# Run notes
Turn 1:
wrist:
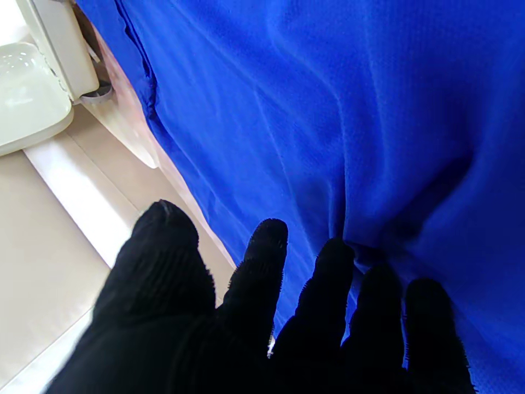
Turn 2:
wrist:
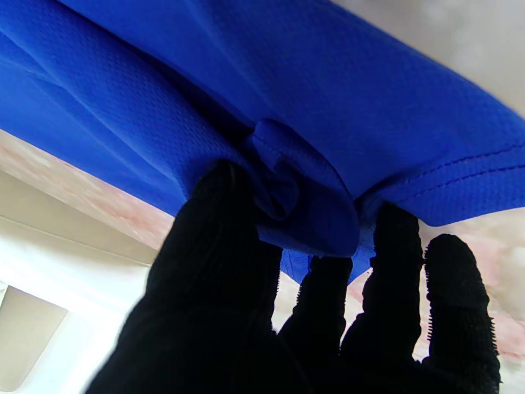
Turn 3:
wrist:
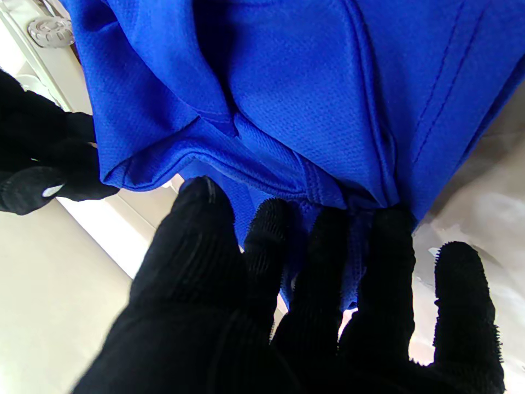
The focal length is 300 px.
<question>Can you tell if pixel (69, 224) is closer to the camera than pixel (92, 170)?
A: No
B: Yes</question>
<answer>A</answer>
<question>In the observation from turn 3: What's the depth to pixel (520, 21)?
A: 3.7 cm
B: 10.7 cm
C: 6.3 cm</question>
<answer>C</answer>
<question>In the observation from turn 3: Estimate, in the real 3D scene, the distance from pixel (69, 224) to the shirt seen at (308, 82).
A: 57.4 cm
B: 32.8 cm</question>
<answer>A</answer>
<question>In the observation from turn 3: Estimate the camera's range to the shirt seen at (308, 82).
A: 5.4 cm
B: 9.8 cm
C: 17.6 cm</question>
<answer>B</answer>
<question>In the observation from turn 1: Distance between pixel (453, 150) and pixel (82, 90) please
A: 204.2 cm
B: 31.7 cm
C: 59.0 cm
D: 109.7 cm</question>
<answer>C</answer>
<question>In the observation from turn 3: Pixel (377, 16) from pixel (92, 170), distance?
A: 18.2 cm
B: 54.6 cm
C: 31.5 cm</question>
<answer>A</answer>
